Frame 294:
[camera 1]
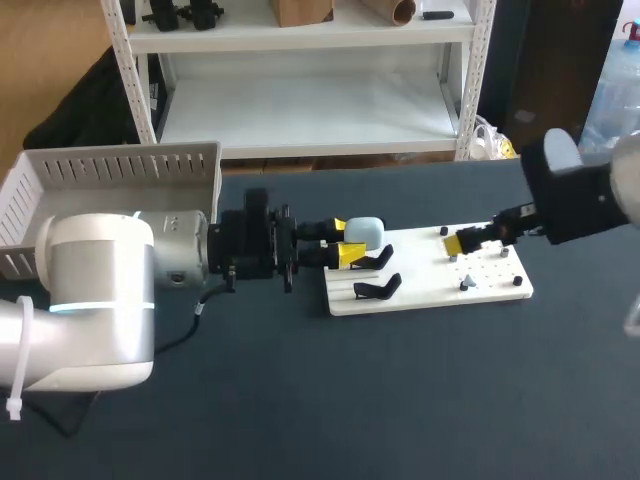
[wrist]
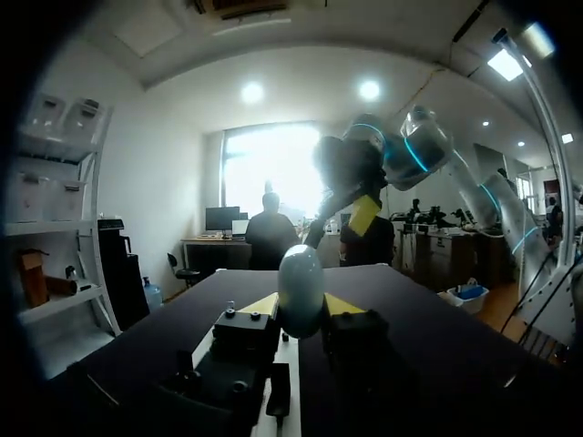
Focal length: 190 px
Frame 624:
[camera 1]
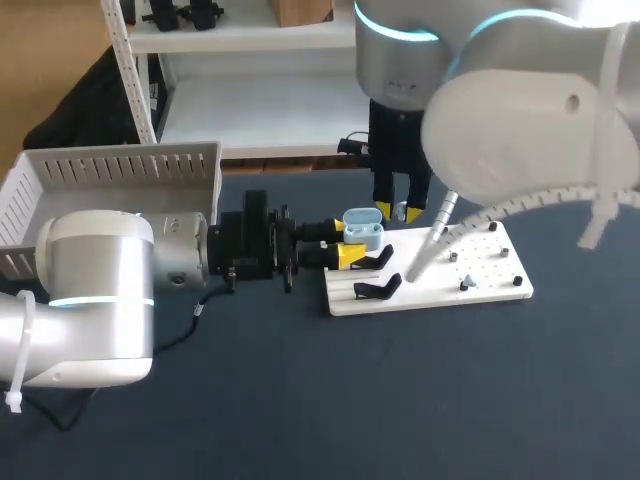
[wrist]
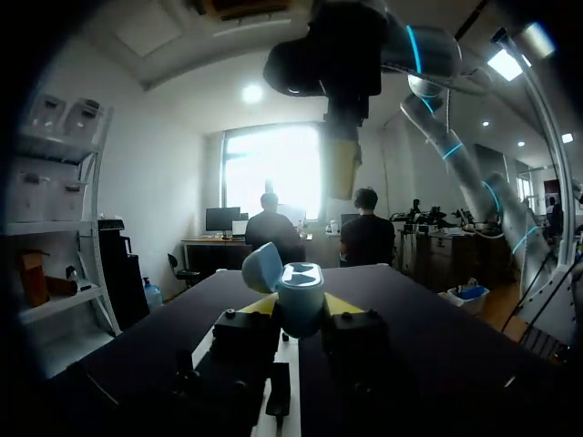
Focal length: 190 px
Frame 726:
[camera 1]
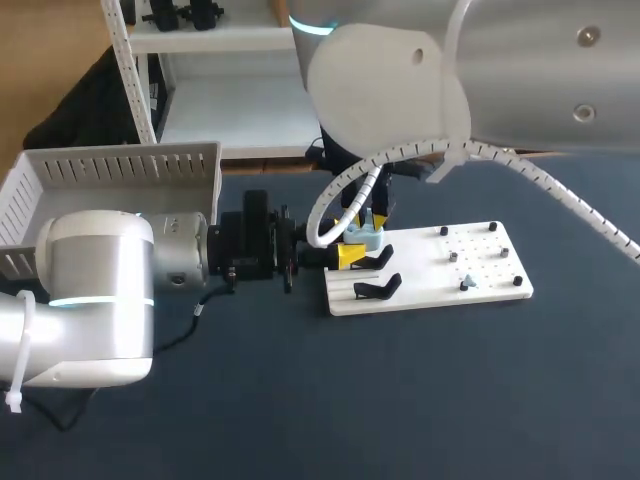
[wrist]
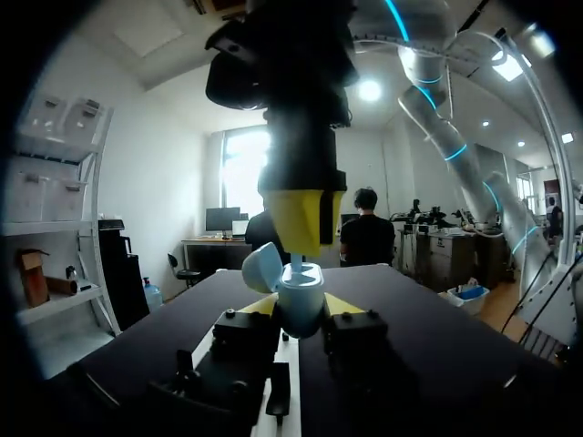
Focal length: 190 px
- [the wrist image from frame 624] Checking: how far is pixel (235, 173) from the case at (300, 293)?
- 3.1 m.
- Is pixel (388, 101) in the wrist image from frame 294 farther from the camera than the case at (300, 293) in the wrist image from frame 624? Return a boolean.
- True
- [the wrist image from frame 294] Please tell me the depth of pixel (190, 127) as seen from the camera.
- 2.3 m.
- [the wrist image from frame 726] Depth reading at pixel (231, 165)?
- 2.9 m.
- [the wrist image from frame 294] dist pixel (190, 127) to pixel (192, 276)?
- 2.2 m.
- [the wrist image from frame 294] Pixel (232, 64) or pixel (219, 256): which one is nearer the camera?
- Pixel (232, 64).
